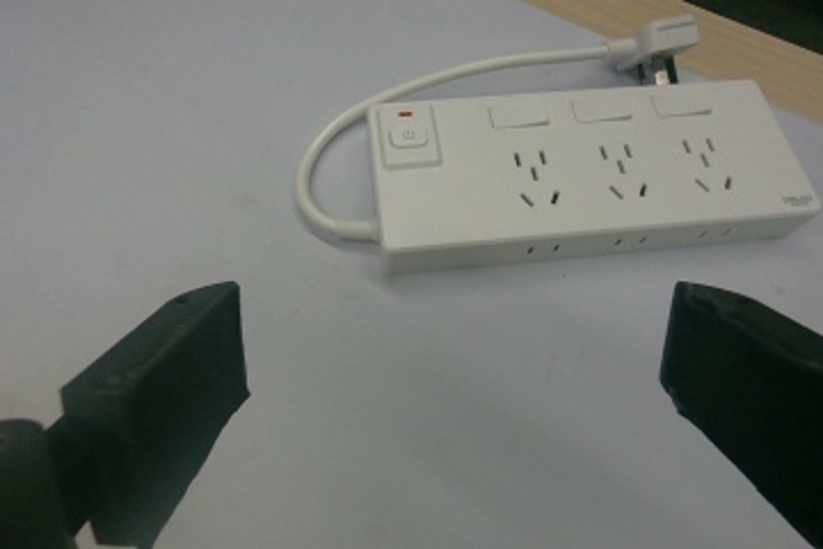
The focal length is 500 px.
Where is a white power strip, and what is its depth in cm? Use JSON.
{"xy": [586, 172], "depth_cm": 23.9}
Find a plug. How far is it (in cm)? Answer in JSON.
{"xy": [654, 51], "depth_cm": 26.8}
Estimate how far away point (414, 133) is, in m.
0.243
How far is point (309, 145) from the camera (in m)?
0.262
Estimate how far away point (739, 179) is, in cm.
24.0
